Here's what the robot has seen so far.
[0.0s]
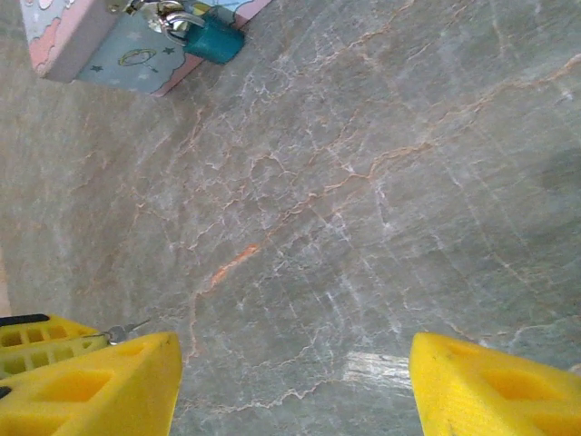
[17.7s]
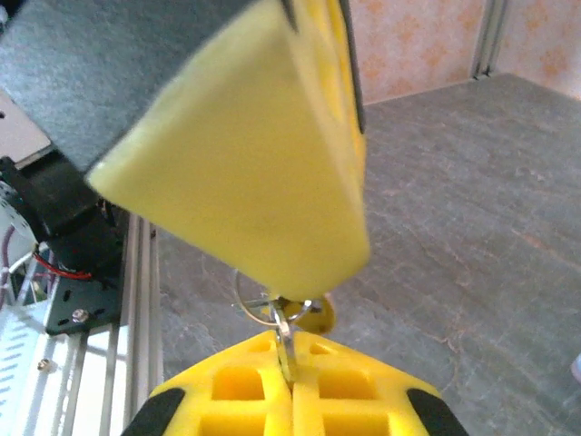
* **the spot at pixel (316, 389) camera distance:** 64mm
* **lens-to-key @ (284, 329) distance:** 81mm
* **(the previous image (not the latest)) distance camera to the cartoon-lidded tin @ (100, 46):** 186mm
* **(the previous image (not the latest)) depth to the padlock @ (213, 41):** 191mm
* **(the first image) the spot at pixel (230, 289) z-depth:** 226mm
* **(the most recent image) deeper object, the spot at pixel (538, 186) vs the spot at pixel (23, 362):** the spot at pixel (538, 186)
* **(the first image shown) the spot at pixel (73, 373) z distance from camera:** 71mm
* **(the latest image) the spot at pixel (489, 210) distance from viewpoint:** 418mm
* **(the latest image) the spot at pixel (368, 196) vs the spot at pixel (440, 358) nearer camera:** the spot at pixel (440, 358)
